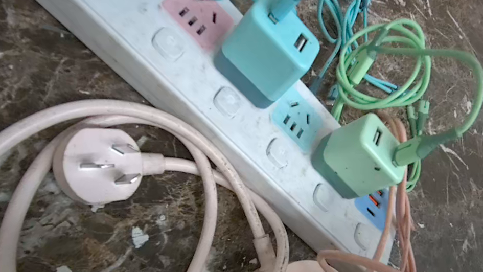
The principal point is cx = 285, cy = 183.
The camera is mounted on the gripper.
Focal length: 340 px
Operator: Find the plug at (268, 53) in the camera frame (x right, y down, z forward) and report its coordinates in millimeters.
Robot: [-7, -64, 176]
